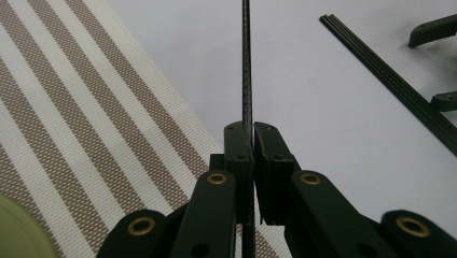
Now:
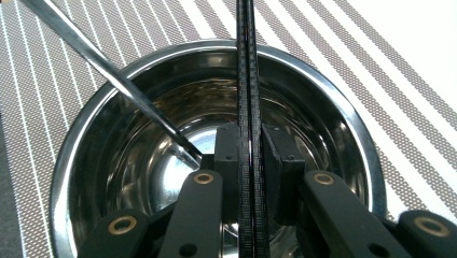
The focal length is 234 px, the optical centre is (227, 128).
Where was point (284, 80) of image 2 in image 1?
out of view
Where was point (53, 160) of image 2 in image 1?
out of view
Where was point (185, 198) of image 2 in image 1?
on the gripper
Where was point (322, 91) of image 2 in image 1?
out of view
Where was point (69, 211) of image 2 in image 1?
out of view
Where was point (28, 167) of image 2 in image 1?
out of view
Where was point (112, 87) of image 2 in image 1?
out of view
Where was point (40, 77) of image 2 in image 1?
out of view
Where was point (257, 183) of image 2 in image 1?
moved
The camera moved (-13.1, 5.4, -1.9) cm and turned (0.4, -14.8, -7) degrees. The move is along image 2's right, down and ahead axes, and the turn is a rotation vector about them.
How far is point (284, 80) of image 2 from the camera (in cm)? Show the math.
In image 1: out of view, so can't triangulate
Estimated depth ≈ 12.3 cm
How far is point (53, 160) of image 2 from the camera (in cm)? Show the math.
In image 1: out of view, so can't triangulate
Estimated depth ≈ 14.8 cm
